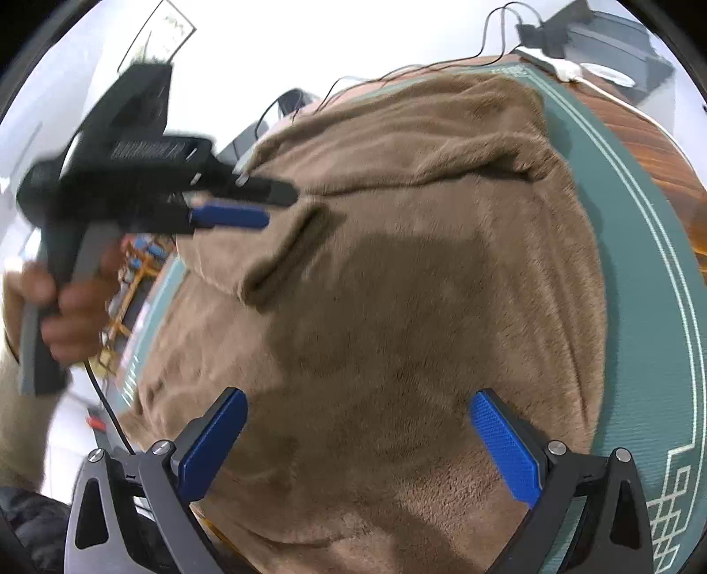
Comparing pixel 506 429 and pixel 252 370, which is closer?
pixel 506 429

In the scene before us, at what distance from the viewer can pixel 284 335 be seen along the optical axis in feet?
0.66

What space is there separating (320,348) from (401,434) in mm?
80

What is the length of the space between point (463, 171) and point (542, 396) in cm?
17.4

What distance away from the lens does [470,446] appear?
0.361 feet

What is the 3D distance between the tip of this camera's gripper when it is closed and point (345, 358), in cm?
3.9

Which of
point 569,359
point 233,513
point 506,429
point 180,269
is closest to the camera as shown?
point 506,429

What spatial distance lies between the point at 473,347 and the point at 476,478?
0.223 ft

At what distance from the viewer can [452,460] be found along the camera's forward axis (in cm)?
11.1

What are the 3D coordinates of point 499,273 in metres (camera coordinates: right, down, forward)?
(0.084, -0.021, 0.143)

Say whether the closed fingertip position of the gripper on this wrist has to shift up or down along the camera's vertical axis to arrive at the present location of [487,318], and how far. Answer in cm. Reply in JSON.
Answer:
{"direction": "up", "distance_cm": 3.1}

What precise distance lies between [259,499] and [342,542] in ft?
0.22

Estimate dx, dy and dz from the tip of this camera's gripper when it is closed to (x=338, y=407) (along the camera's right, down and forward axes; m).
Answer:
(-0.011, 0.022, 0.024)

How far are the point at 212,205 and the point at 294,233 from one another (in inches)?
4.04

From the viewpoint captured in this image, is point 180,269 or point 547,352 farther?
point 180,269

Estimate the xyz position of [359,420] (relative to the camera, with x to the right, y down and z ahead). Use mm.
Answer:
(2, 62, 143)

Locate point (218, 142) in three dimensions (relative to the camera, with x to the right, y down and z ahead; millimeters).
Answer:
(-1390, -1694, 2121)

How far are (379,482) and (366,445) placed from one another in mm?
23

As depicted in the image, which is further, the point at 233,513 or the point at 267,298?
the point at 267,298

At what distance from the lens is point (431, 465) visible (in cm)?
11.4

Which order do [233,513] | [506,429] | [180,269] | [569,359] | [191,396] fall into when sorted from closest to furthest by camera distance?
1. [506,429]
2. [569,359]
3. [233,513]
4. [191,396]
5. [180,269]

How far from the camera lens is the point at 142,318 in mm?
481

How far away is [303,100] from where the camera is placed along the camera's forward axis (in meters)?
1.64

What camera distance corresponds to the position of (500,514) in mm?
86

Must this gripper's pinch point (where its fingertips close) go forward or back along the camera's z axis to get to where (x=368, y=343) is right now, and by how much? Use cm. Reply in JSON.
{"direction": "forward", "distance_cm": 3.5}

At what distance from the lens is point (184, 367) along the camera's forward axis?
262 millimetres

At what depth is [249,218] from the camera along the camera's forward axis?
0.16 metres
